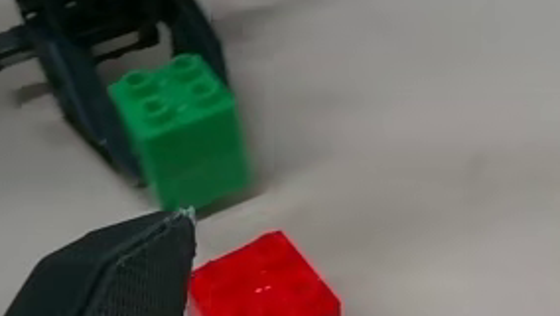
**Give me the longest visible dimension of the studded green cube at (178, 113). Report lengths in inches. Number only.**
1.9

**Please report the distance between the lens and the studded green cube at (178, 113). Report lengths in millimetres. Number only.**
243

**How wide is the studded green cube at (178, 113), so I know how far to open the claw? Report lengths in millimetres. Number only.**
32

